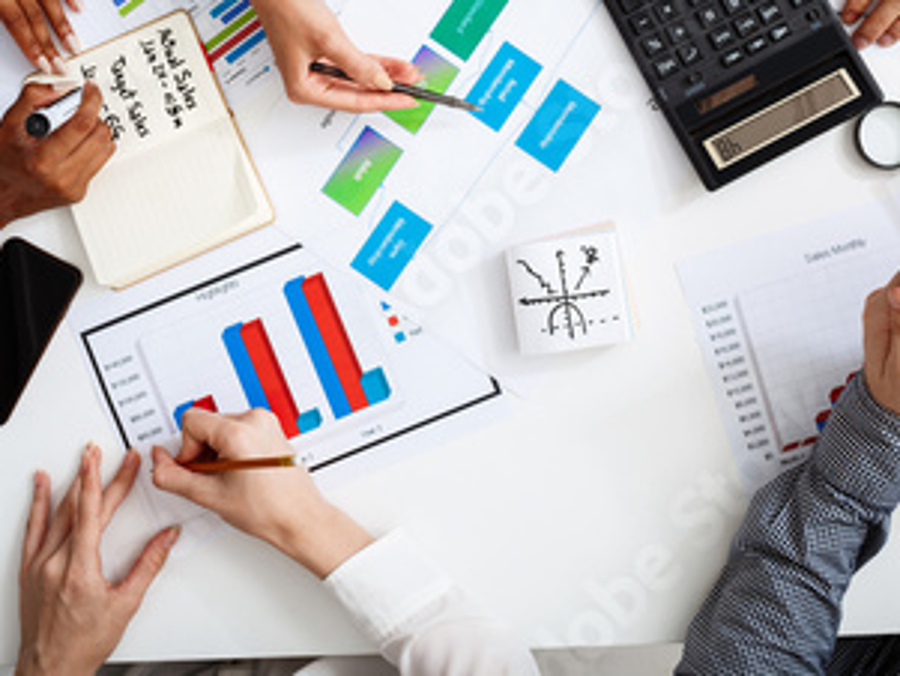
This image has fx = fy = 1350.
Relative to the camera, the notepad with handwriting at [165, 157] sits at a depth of 37.5 inches.
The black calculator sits 36.8 inches from the camera.
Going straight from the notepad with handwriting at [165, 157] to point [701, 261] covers 15.1 inches.
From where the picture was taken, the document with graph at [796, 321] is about 36.9 inches away.
